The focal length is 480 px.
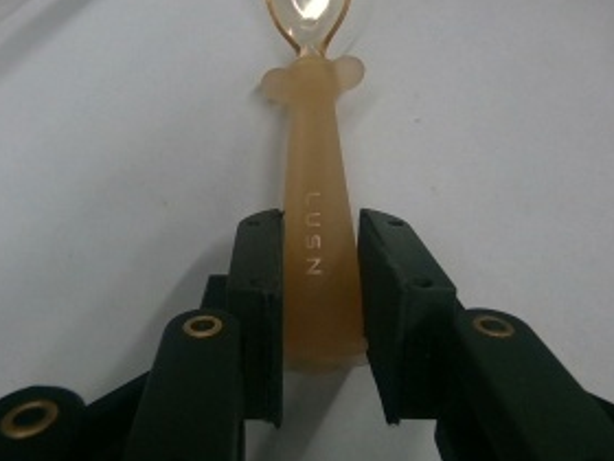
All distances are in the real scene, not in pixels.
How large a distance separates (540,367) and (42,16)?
155 mm

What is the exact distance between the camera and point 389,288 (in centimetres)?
7.5

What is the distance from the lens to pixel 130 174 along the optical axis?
0.120 m

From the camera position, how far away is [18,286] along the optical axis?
0.107 metres

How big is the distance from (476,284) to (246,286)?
71mm

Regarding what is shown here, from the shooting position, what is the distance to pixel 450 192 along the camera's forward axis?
12.9 cm

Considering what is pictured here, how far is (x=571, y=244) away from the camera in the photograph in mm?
127

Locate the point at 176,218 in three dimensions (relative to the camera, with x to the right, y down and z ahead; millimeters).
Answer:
(-33, -3, 118)

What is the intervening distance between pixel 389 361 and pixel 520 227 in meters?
0.071

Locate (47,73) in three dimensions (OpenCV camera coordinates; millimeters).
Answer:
(-74, -44, 129)

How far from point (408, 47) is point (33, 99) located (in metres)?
0.110

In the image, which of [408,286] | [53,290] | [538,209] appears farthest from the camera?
[538,209]

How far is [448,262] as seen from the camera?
122 millimetres

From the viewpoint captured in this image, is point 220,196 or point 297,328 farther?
point 220,196

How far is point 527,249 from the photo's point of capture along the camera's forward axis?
126 millimetres

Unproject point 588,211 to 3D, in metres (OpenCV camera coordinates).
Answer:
(0.075, -0.005, 0.132)

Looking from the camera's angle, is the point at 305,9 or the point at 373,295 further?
the point at 305,9

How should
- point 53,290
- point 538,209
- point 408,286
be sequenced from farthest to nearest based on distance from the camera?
1. point 538,209
2. point 53,290
3. point 408,286

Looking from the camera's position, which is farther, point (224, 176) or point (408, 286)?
point (224, 176)

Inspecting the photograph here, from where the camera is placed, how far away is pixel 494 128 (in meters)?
0.139

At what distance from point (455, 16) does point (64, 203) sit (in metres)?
0.130

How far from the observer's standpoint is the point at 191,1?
0.474 feet

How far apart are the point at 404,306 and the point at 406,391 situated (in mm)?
14
